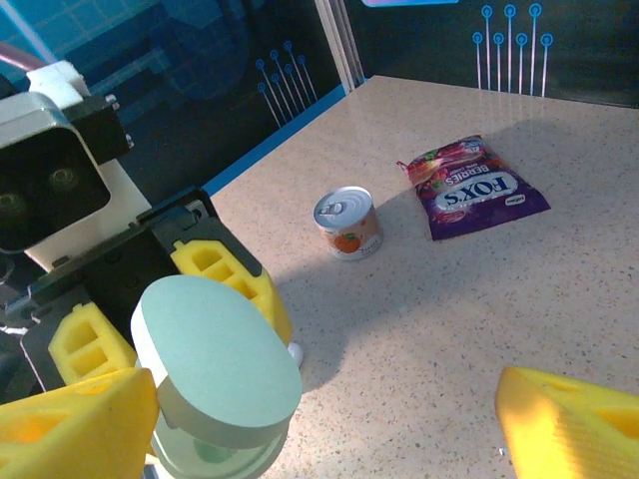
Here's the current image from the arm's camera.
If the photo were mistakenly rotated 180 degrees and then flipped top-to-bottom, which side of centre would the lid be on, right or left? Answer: right
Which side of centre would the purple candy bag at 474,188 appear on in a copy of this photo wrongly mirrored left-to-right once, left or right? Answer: left
